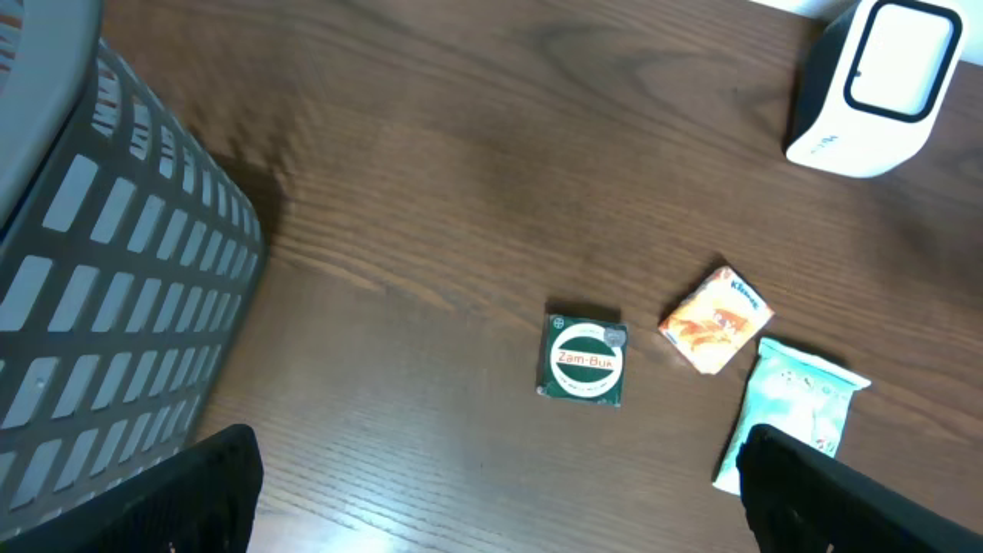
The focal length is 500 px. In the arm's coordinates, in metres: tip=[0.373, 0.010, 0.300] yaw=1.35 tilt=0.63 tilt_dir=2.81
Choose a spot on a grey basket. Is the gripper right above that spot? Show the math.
Grey basket: pixel (134, 251)
Spot straight below the gripper: (458, 384)
Gap right in the picture ≈ -0.143 m
Gap up in the picture ≈ 0.063 m
Picture right, in the arm's axes = (cos(yaw), sin(yaw)) = (cos(1.35), sin(1.35)) = (0.219, 0.976)
Picture up, in the arm's axes = (-sin(yaw), cos(yaw)) = (-0.976, 0.219)
Move = gap right × picture right + gap up × picture up = -0.143 × (0.219, 0.976) + 0.063 × (-0.976, 0.219) = (-0.093, -0.126) m
New position = tip + move = (0.373, 0.010) + (-0.093, -0.126) = (0.280, -0.116) m
Length of the move = √((-0.093)² + (-0.126)²) = 0.157 m
Lined up (within 0.02 m)? 0.157 ≥ 0.02, so no
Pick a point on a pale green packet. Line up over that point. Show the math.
Pale green packet: pixel (800, 386)
Spot straight below the gripper: (458, 384)
Gap right in the picture ≈ 0.268 m
Gap up in the picture ≈ 0.002 m
Picture right, in the arm's axes = (cos(yaw), sin(yaw)) = (cos(1.35), sin(1.35)) = (0.219, 0.976)
Picture up, in the arm's axes = (-sin(yaw), cos(yaw)) = (-0.976, 0.219)
Move = gap right × picture right + gap up × picture up = 0.268 × (0.219, 0.976) + 0.002 × (-0.976, 0.219) = (0.057, 0.262) m
New position = tip + move = (0.373, 0.010) + (0.057, 0.262) = (0.430, 0.272) m
Length of the move = √(0.057² + 0.262²) = 0.268 m
Lined up to begin with (within 0.02 m)? 0.268 ≥ 0.02, so no
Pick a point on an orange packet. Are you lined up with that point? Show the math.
Orange packet: pixel (722, 315)
Spot straight below the gripper: (458, 384)
Gap right in the picture ≈ 0.207 m
Gap up in the picture ≈ 0.057 m
Picture right, in the arm's axes = (cos(yaw), sin(yaw)) = (cos(1.35), sin(1.35)) = (0.219, 0.976)
Picture up, in the arm's axes = (-sin(yaw), cos(yaw)) = (-0.976, 0.219)
Move = gap right × picture right + gap up × picture up = 0.207 × (0.219, 0.976) + 0.057 × (-0.976, 0.219) = (-0.010, 0.215) m
New position = tip + move = (0.373, 0.010) + (-0.010, 0.215) = (0.363, 0.225) m
Length of the move = √((-0.010)² + 0.215²) = 0.215 m
Lined up (within 0.02 m)? 0.215 ≥ 0.02, so no
